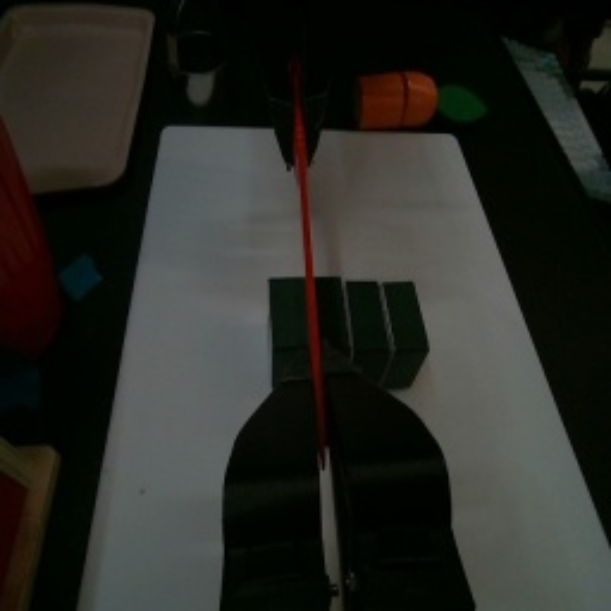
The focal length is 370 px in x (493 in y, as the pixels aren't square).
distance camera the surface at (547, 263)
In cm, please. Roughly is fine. 29
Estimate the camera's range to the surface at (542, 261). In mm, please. 287
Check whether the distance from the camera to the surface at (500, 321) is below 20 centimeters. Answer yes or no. no
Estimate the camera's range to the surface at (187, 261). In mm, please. 267
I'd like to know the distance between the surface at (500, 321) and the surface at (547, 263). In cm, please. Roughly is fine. 7
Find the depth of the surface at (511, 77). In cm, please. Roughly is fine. 42
